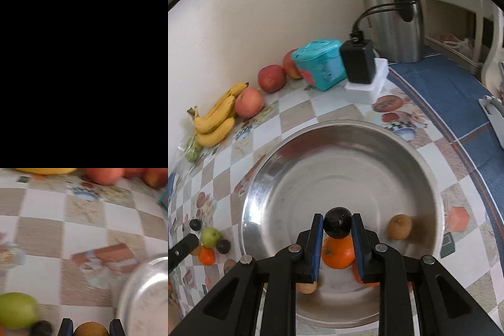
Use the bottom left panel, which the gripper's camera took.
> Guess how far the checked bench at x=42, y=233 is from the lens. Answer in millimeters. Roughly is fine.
From the lens, the checked bench at x=42, y=233 is about 245 mm away.
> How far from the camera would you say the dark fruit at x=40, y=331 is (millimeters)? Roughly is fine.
From the lens, the dark fruit at x=40, y=331 is about 162 mm away.
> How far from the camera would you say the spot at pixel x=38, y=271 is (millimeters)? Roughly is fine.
The spot at pixel x=38, y=271 is at a depth of 216 mm.
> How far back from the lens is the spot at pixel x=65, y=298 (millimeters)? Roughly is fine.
Measured from the camera, the spot at pixel x=65, y=298 is 208 mm away.
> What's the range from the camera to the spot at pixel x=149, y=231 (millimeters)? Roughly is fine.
The camera sees the spot at pixel x=149, y=231 at a depth of 306 mm.
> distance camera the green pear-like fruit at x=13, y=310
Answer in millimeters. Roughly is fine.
The scene depth at the green pear-like fruit at x=13, y=310 is 153 mm.
